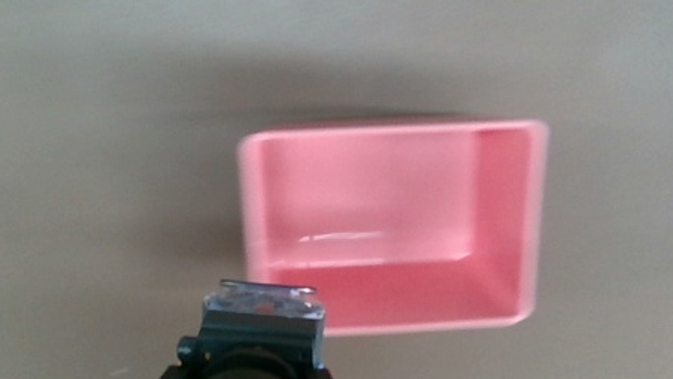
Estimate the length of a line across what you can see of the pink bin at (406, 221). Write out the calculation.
Physical span ≈ 15.2 cm
Edges: (243, 235), (538, 218)
Span in the image = sqrt((538 - 243)^2 + (235 - 218)^2) = 295 px
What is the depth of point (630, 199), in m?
0.366
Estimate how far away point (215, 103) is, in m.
0.337
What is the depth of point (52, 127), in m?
0.336
